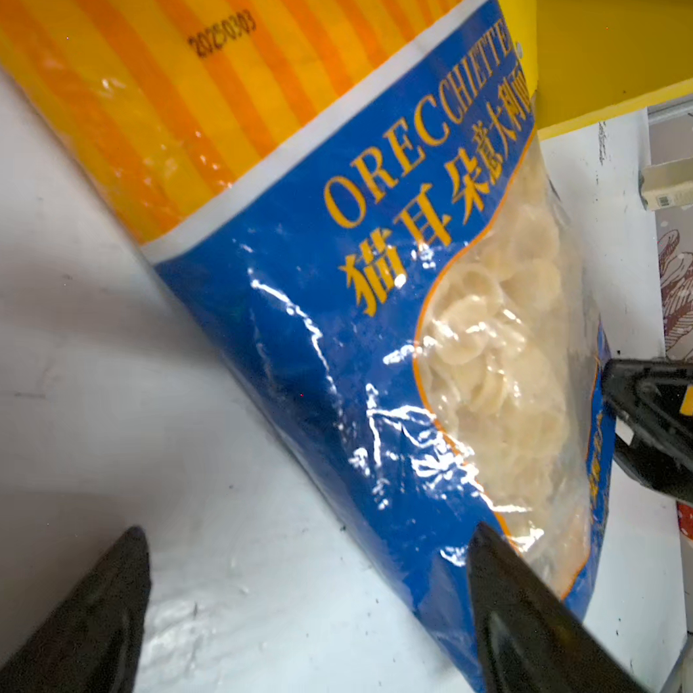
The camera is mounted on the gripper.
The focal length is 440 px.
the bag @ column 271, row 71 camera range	10 cm.
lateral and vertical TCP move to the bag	Left 1 cm, up 8 cm.
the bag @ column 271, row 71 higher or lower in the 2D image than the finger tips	Higher.
